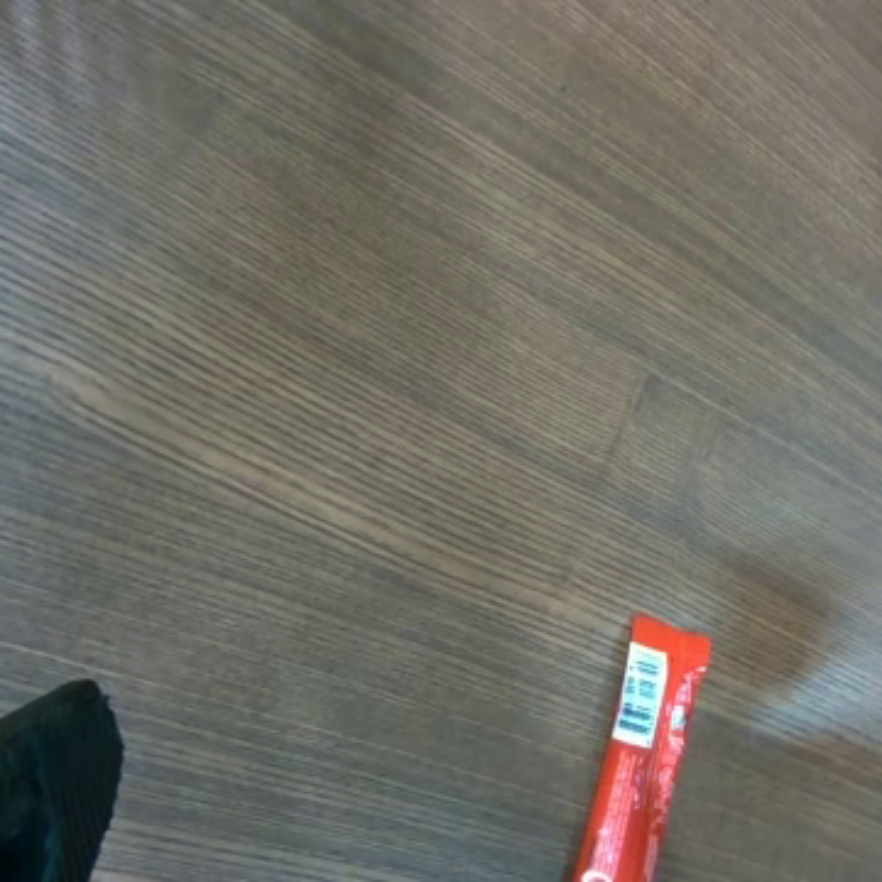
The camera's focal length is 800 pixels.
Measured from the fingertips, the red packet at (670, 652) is two hundred millimetres away.
